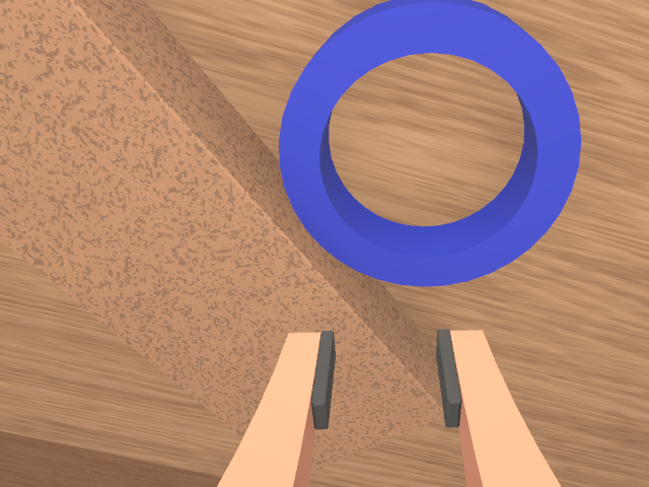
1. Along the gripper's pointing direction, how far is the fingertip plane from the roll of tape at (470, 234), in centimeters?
10.1 centimetres.
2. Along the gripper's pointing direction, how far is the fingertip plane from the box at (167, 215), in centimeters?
8.3 centimetres.
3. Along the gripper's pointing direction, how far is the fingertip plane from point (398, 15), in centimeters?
9.3 centimetres.
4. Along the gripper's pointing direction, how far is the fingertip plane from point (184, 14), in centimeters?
12.1 centimetres.
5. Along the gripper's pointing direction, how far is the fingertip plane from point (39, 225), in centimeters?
8.5 centimetres.
